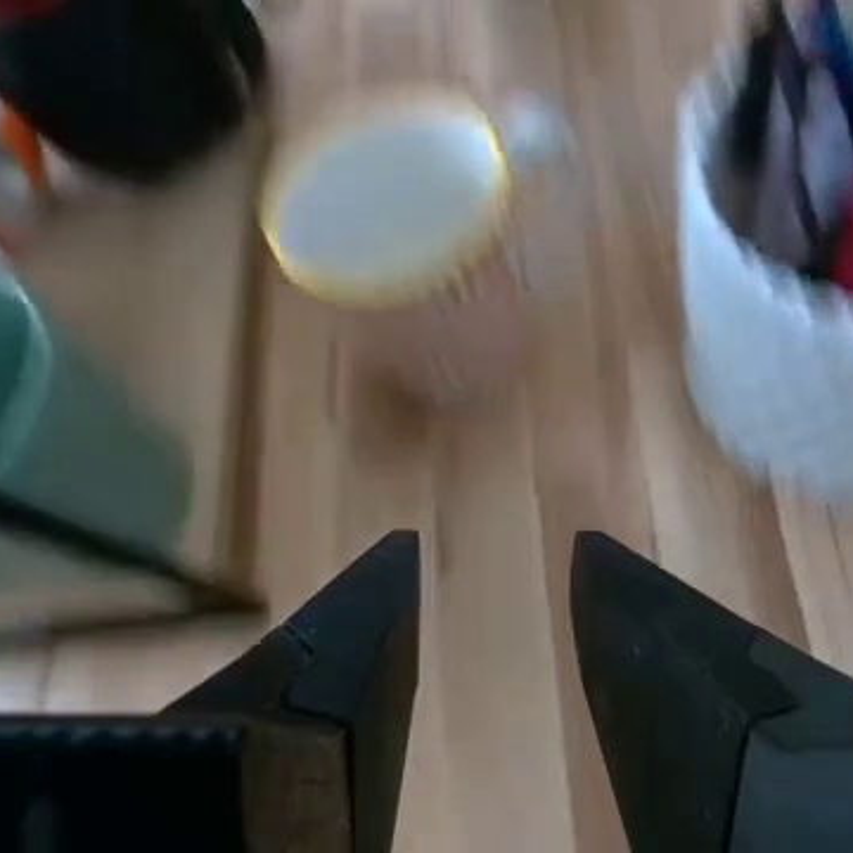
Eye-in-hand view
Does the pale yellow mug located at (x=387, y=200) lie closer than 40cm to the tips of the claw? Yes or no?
yes
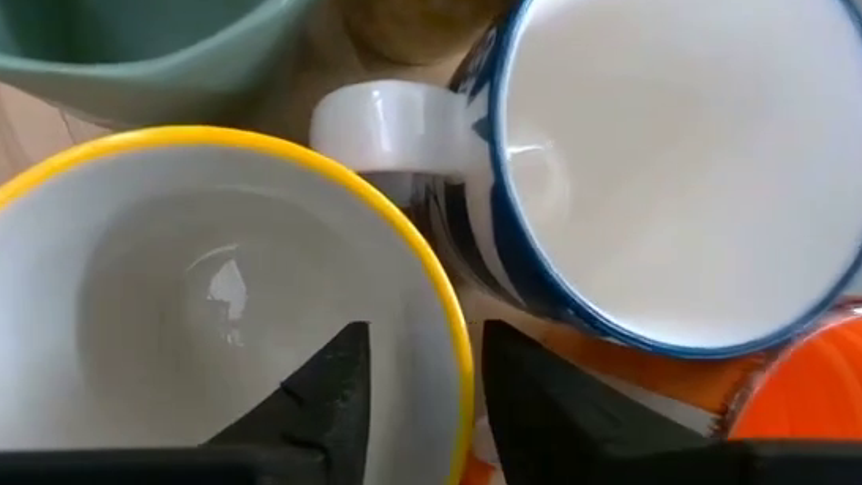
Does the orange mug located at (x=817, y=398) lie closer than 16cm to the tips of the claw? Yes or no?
yes
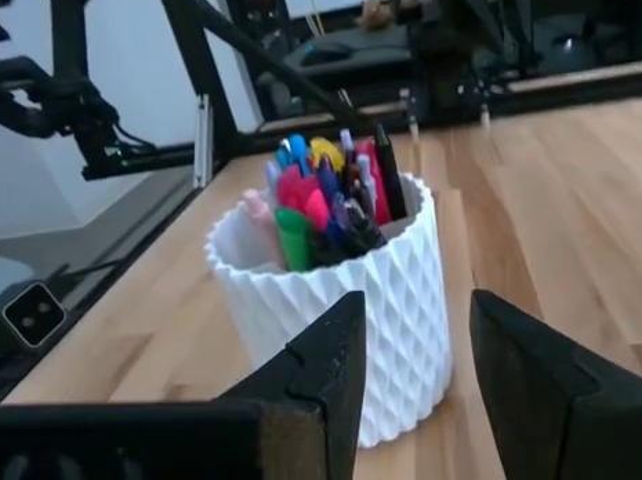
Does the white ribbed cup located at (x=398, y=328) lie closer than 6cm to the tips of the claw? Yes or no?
no
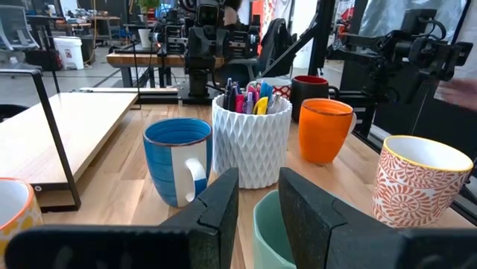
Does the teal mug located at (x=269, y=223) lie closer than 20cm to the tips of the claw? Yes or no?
yes
